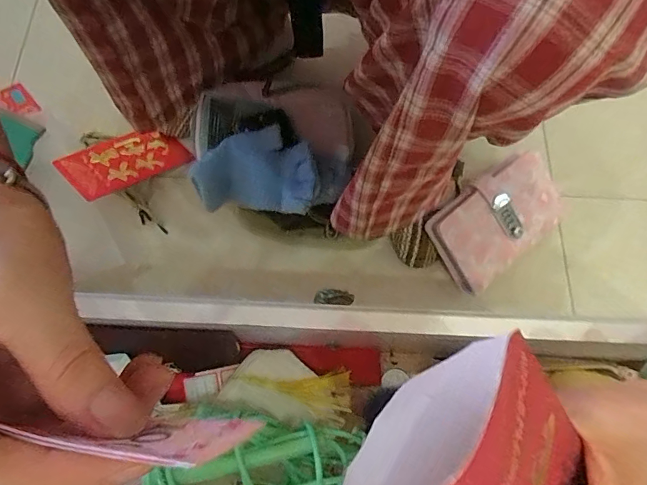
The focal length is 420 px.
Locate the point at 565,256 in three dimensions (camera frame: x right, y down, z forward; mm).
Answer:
(317, 19, 592)

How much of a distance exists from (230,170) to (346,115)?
176 millimetres

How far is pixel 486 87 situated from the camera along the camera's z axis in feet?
0.678

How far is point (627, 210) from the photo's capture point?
0.631 m

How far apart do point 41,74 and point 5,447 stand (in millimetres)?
566

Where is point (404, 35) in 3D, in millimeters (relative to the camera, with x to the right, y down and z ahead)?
(41, -108, 226)

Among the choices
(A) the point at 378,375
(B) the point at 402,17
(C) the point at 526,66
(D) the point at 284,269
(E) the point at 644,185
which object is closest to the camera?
(C) the point at 526,66

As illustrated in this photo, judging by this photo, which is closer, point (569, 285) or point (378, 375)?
point (378, 375)

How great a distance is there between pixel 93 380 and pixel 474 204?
48.8cm

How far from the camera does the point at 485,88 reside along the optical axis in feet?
0.677

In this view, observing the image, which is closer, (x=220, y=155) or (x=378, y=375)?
(x=378, y=375)

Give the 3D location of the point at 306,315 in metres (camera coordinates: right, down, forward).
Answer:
(-0.011, 0.044, 0.255)

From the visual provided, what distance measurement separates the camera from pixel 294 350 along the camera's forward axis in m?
0.334

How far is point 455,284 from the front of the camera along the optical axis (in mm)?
564

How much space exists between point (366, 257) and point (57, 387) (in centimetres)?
45.6

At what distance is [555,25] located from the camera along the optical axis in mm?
179

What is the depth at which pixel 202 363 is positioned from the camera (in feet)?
1.059

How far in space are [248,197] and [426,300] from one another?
0.866 ft

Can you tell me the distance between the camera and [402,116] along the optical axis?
0.842ft

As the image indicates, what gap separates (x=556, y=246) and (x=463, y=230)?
0.159m

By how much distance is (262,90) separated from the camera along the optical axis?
0.537m

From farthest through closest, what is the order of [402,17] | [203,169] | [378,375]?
[203,169]
[378,375]
[402,17]

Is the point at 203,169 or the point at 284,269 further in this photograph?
the point at 284,269
